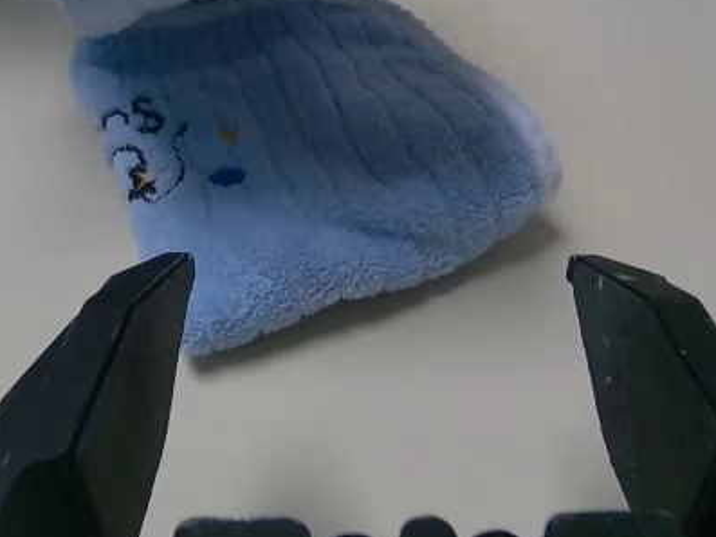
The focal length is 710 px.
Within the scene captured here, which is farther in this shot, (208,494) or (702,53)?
(702,53)

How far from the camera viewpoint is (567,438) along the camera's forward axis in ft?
0.579

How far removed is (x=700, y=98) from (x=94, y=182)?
221 mm

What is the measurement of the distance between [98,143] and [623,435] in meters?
0.195

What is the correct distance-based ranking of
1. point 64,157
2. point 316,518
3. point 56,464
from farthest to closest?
point 64,157, point 316,518, point 56,464

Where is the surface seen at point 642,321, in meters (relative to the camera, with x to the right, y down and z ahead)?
(0.037, 0.007, 0.097)

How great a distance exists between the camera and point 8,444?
0.078 meters

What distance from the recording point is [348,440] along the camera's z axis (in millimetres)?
173

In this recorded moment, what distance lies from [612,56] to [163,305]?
238mm

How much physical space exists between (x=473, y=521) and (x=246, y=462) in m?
0.053

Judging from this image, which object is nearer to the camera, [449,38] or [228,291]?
[228,291]

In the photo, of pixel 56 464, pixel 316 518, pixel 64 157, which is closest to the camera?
pixel 56 464

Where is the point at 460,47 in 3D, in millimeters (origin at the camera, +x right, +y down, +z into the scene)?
(41, -89, 283)

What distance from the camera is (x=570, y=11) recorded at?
30.6 centimetres

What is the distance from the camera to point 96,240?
0.207m

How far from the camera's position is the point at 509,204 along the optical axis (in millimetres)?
198

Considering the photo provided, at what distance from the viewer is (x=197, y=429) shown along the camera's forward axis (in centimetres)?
17.2

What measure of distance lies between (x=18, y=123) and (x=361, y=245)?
13.7 cm

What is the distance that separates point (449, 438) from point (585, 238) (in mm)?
81

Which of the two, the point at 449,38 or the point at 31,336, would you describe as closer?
the point at 31,336

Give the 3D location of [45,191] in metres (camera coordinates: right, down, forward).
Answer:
(-0.100, -0.024, 0.220)

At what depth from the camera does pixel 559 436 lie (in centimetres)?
17.7

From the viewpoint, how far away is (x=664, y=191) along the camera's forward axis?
235 mm
